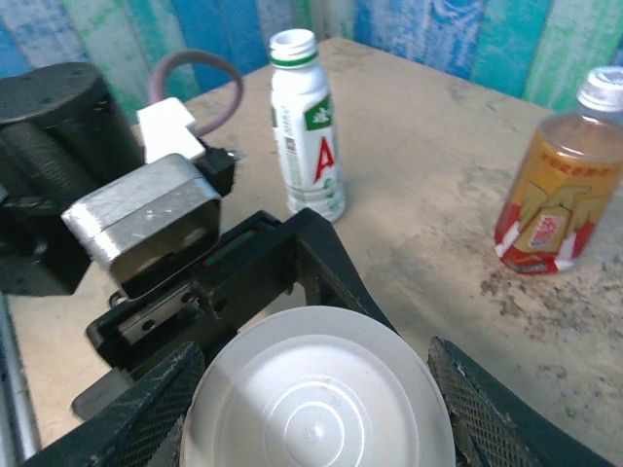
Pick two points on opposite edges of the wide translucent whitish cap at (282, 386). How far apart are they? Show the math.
True size ≈ 4.3 cm
Edge pixels: (199, 386), (436, 386)
Size in the image = 436 − 199 = 237 px
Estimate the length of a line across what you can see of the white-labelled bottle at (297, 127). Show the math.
True size ≈ 5.6 cm
Edge pixels: (274, 131), (333, 122)
Size in the image = √((333 − 274)² + (131 − 122)²) = 60 px
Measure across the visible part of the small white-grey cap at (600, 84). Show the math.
True size ≈ 3.0 cm
Edge pixels: (600, 67), (600, 111)
Size in the image = 111 − 67 = 44 px
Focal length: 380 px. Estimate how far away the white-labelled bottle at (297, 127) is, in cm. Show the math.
Distance from the camera = focal length × true size ÷ size in the image = 380 × 5.6 ÷ 60 = 35.5 cm
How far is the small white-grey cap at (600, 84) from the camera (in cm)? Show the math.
Distance from the camera = focal length × true size ÷ size in the image = 380 × 3.0 ÷ 44 = 25.9 cm
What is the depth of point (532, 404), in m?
0.29
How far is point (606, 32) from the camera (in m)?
0.47
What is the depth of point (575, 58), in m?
0.50
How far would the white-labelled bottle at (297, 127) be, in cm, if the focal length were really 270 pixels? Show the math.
Distance from the camera = focal length × true size ÷ size in the image = 270 × 5.6 ÷ 60 = 25.2 cm
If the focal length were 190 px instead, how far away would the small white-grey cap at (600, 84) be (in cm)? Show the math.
Distance from the camera = focal length × true size ÷ size in the image = 190 × 3.0 ÷ 44 = 13.0 cm
